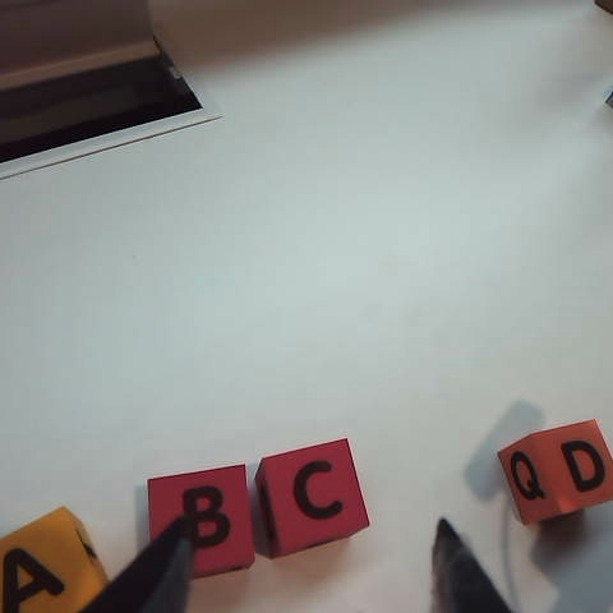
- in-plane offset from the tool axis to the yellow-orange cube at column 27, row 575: 15 cm to the left and 16 cm down
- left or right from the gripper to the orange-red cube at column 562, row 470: Right
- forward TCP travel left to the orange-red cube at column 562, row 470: 21 cm
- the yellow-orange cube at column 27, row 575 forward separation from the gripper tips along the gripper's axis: 11 cm
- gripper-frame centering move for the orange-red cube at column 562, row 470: 13 cm to the right and 19 cm down
